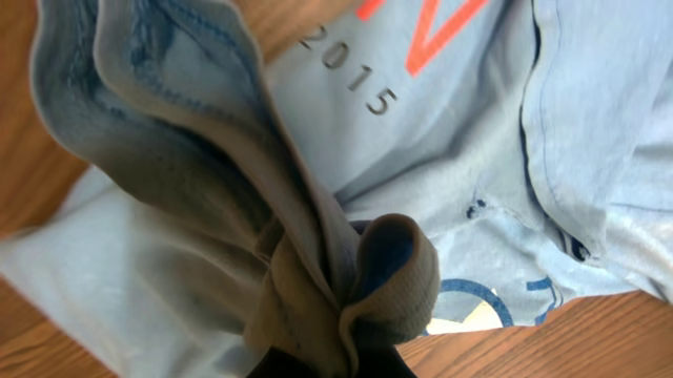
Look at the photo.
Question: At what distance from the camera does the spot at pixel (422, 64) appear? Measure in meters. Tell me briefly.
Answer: The distance between the lens and the spot at pixel (422, 64) is 0.160 m.

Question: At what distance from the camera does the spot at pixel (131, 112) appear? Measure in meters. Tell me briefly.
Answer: The distance between the lens and the spot at pixel (131, 112) is 0.160 m.

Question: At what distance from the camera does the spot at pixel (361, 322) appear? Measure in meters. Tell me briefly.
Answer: The distance between the lens and the spot at pixel (361, 322) is 0.075 m.

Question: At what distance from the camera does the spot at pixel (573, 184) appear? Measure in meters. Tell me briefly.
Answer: The distance between the lens and the spot at pixel (573, 184) is 0.176 m.

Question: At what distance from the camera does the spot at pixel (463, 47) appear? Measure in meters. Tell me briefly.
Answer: The distance between the lens and the spot at pixel (463, 47) is 0.160 m.

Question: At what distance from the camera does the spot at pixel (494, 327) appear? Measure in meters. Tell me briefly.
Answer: The distance between the lens and the spot at pixel (494, 327) is 0.203 m.

